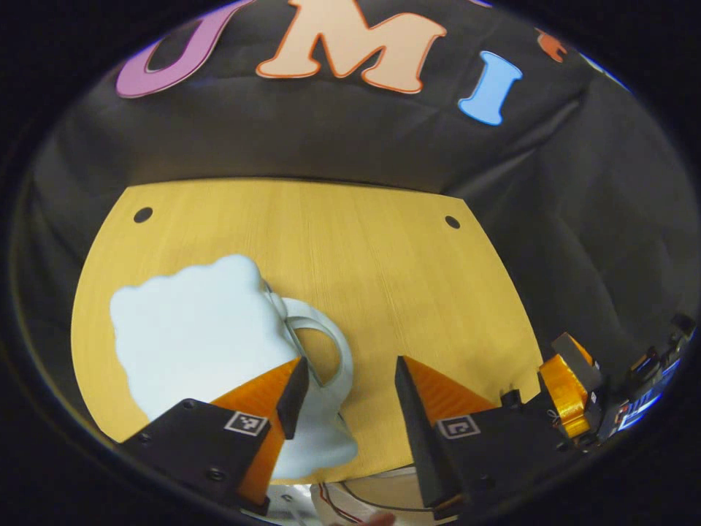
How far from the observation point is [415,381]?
0.354 feet

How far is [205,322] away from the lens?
198 mm

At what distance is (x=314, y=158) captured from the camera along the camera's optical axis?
0.516 metres

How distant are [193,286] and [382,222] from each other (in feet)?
1.469

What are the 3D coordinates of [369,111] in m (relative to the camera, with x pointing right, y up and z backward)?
(0.037, 0.380, -0.414)

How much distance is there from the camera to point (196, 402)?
0.235 feet

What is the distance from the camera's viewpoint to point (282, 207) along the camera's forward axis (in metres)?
0.508

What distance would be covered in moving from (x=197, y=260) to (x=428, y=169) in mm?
638

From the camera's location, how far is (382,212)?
58.4 centimetres

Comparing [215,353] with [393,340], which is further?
[393,340]

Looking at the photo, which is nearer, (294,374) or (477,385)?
(294,374)

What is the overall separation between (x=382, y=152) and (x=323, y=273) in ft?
1.237

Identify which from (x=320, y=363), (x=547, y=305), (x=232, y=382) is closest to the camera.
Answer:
(x=232, y=382)

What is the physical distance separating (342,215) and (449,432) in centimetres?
52.4

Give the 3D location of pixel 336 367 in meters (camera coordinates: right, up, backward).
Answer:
(-0.023, -0.184, -0.328)

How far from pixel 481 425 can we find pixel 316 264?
0.403 meters

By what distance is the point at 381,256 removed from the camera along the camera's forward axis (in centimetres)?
49.2

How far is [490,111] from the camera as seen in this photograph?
0.411m

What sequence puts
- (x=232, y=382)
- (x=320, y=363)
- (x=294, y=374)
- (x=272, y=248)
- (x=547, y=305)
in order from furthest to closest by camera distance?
(x=547, y=305) > (x=272, y=248) > (x=320, y=363) > (x=232, y=382) > (x=294, y=374)

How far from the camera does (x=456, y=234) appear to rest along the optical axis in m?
0.618

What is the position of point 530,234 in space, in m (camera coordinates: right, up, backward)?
(0.619, 0.115, -0.627)

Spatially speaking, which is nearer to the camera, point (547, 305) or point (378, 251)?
point (378, 251)

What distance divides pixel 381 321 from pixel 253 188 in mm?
460
